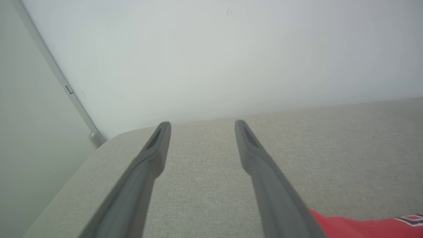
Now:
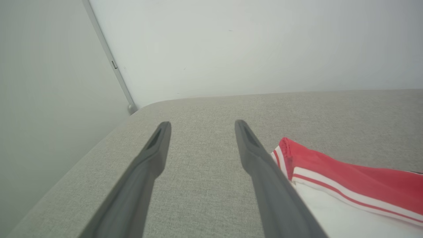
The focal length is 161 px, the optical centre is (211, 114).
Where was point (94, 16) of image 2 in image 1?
[39, 36]
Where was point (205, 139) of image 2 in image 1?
[185, 193]
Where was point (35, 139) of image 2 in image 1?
out of view
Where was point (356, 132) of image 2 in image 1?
[345, 167]
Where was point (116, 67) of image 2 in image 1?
[72, 92]
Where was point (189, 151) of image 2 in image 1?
[168, 214]
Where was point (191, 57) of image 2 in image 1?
[160, 77]
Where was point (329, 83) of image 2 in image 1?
[302, 96]
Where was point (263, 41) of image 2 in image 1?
[236, 59]
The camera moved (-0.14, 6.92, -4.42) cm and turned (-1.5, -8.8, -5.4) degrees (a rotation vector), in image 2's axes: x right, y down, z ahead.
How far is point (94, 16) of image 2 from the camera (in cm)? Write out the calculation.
In image 1: (39, 36)
Lens distortion: too large to triangulate
Depth ≈ 65.7 cm
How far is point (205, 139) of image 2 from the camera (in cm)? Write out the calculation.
In image 1: (185, 193)
Lens distortion: small
Without the rotation = (185, 193) rotated by (1.5, 8.8, 5.4) degrees = (203, 185)
Shift in y = 185 - 139 = 46 px
Pixels from centre = 185 - 114 = 71 px
Depth = (focal length * move down - pixels from centre * move ahead) / shift = (161 * 6.92 - 71 * (-4.42)) / 46 = (1114.12 - (-313.82)) / 46 = 1427.94 / 46 = 31.0 cm
